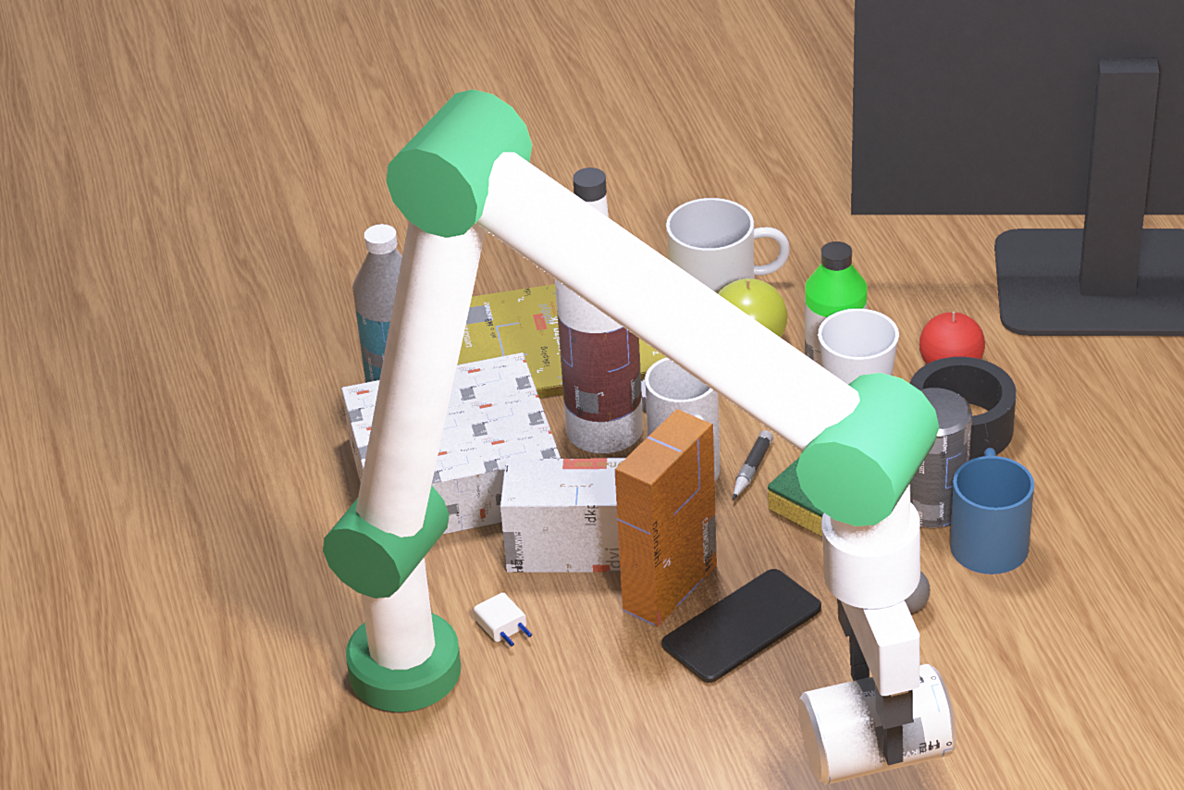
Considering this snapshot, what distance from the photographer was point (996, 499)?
8.001 ft

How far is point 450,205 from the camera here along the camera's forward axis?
189.9 centimetres

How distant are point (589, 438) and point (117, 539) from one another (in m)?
0.460

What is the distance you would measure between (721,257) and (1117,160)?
403mm

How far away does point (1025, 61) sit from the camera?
2547 mm

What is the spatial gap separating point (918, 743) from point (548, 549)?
482mm

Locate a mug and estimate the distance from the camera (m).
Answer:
(992, 514), 2.360 m

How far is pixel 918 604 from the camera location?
2351mm

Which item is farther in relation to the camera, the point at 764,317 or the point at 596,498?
the point at 764,317

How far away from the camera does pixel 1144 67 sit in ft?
8.274

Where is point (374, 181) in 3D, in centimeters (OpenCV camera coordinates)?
(-24.1, -23.6, 292.3)

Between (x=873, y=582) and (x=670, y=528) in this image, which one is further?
(x=670, y=528)

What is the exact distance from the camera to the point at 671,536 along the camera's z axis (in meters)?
2.331

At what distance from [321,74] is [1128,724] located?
4.309 feet

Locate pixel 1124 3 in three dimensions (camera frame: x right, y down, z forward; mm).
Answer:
(503, -370, 2497)

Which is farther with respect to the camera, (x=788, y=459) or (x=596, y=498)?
(x=788, y=459)

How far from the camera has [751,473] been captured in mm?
2511

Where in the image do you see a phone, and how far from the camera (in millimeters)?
[741, 625], 2361 millimeters

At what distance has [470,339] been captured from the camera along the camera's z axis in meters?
2.685
